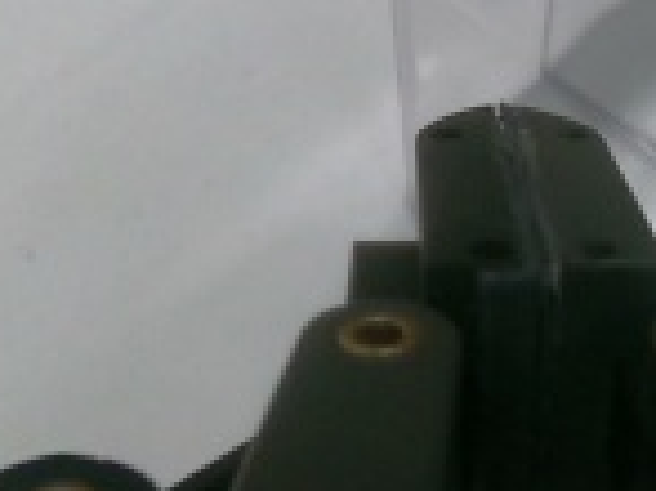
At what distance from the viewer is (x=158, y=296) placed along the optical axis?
177 mm

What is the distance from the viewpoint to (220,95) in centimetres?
20.1

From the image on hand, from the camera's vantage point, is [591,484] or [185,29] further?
[185,29]

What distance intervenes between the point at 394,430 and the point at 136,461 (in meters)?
0.100

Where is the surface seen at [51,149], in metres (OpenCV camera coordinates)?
(-0.054, -0.019, 0.199)

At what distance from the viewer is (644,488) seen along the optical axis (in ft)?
0.273

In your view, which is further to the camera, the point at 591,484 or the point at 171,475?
the point at 171,475

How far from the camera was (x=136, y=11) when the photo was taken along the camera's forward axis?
21.7cm

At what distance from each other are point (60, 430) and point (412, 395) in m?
0.107

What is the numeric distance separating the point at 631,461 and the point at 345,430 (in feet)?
0.101

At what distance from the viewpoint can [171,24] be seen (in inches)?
8.41

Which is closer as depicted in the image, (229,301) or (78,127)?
(229,301)

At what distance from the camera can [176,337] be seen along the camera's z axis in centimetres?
17.3

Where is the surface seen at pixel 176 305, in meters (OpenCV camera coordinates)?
(-0.026, 0.011, 0.176)

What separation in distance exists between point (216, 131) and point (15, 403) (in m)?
0.064

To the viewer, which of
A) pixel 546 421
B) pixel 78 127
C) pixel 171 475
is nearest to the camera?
pixel 546 421

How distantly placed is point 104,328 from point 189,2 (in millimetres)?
79

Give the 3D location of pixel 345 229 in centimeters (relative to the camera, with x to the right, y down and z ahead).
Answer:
(0.4, -0.3, 18.0)

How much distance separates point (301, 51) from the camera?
205mm

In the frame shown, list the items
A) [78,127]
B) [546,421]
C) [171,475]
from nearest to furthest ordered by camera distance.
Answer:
1. [546,421]
2. [171,475]
3. [78,127]

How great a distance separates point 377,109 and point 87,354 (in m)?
0.073

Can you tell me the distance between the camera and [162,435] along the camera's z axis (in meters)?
0.163

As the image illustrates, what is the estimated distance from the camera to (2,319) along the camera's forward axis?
179 millimetres
